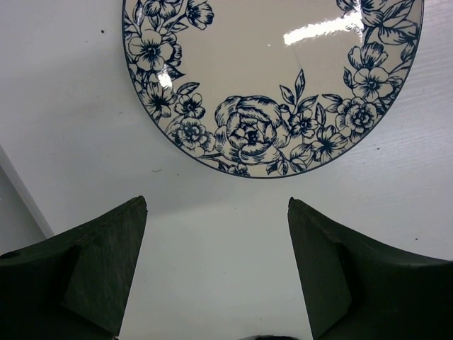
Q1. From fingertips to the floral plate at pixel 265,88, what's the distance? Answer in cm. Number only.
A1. 12.5

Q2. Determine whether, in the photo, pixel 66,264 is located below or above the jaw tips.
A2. below

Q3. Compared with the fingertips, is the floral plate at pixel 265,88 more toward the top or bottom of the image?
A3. top

